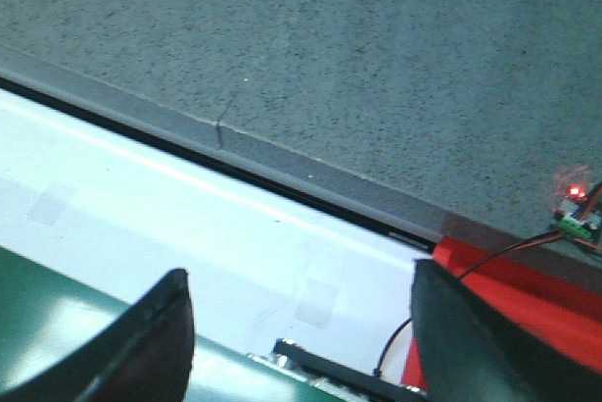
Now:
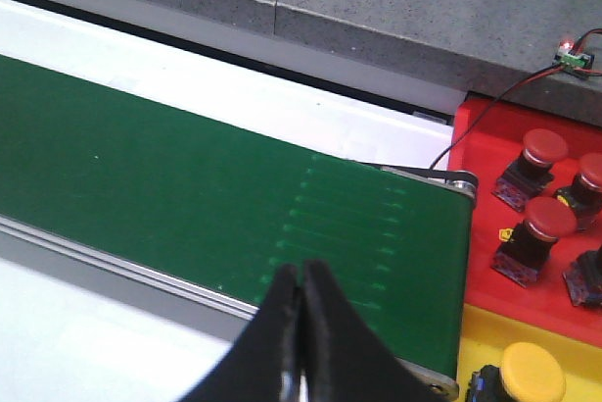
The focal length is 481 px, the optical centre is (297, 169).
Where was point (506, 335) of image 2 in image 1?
out of view
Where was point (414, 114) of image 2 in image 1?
[390, 235]
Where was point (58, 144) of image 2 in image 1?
out of view
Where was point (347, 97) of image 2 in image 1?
[313, 209]
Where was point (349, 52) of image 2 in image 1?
[307, 179]
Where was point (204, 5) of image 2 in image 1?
[141, 112]
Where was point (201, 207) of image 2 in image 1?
out of view
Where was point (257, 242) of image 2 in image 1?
out of view
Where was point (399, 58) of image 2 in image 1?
[363, 195]
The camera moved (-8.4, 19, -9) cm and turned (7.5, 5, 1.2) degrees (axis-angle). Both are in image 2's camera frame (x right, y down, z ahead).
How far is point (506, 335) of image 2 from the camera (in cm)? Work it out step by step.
Match in image 1: out of view, so can't triangulate
Estimated depth ≈ 36.6 cm
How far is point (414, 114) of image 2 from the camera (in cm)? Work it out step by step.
Match in image 1: (390, 235)
Lens distortion: small
With the camera's turn undone = (390, 235) rotated by (-7.5, -5, -1.2) degrees = (351, 298)
Disparity in y = 298 - 114 = 184 px
Pixels from centre = 298 - 169 = 129 px
Depth = (focal length * move down - pixels from centre * move ahead) / disparity = (481 * 19 - 129 * (-9)) / 184 = (9139 - (-1161)) / 184 = 10300 / 184 = 56.0 cm
